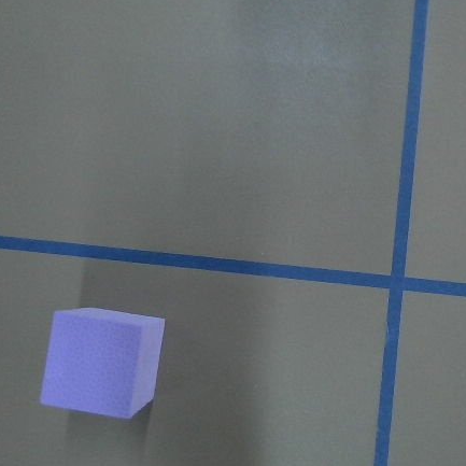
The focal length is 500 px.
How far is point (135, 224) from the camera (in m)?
0.39
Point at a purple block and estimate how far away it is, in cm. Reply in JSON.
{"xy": [103, 354], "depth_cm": 32.2}
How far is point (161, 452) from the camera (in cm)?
37.7
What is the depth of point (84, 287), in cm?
38.6
